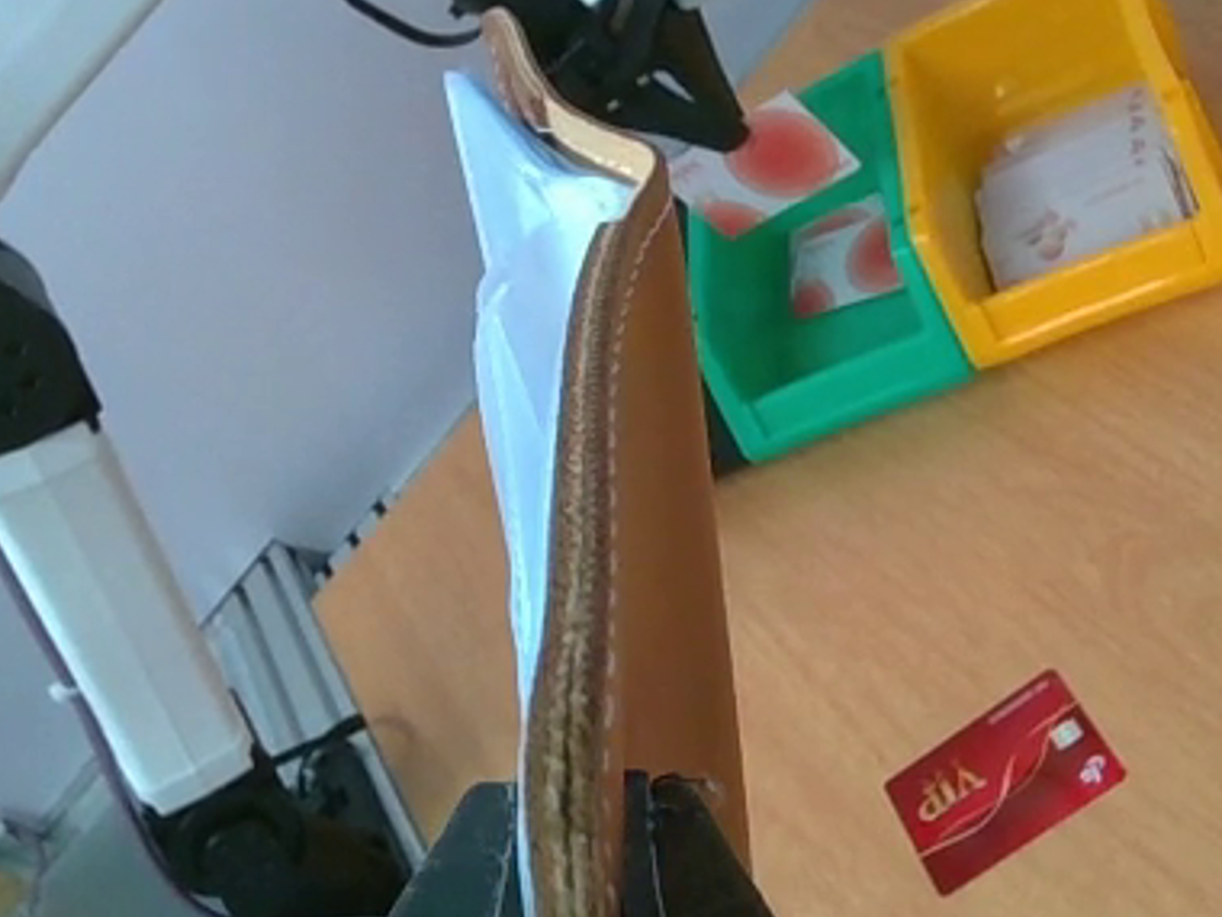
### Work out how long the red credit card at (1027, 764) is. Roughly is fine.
8 cm

